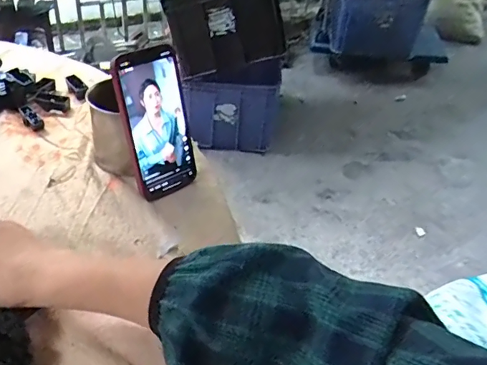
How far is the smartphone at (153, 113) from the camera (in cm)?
50.0
